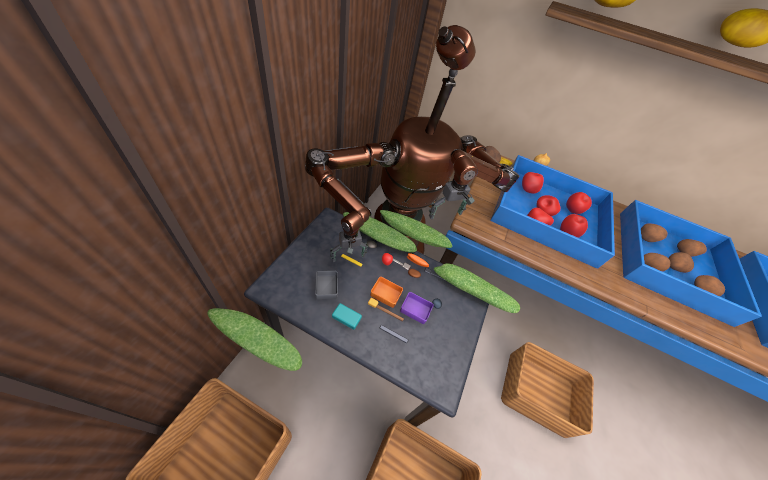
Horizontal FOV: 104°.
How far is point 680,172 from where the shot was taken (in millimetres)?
2299

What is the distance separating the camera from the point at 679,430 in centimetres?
200.2

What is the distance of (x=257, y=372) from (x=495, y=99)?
2.73 metres

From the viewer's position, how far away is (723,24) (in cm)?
161.5

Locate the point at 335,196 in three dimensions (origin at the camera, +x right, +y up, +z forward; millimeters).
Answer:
(-220, 197, 1364)

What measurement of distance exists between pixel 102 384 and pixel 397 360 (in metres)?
1.07

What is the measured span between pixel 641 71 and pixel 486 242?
1.68m

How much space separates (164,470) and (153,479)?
6.3cm

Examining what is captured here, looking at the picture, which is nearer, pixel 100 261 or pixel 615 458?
pixel 100 261

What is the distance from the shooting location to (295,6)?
1.08 m

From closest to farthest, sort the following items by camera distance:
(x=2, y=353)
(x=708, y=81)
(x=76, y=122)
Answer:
(x=76, y=122) < (x=2, y=353) < (x=708, y=81)

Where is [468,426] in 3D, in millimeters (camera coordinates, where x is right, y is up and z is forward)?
(515, -1136, 1832)

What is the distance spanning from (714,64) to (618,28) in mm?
529

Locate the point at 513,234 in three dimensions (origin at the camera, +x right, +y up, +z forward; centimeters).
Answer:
(73.5, 3.1, 170.8)

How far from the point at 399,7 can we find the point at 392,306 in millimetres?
1734

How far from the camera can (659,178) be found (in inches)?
93.98

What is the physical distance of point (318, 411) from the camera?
1765 millimetres

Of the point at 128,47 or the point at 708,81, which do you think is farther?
the point at 708,81

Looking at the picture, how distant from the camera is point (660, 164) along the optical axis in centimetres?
232.3

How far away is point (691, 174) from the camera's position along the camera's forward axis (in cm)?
227.6

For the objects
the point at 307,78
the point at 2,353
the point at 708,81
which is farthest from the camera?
the point at 708,81

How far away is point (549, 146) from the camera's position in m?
2.60
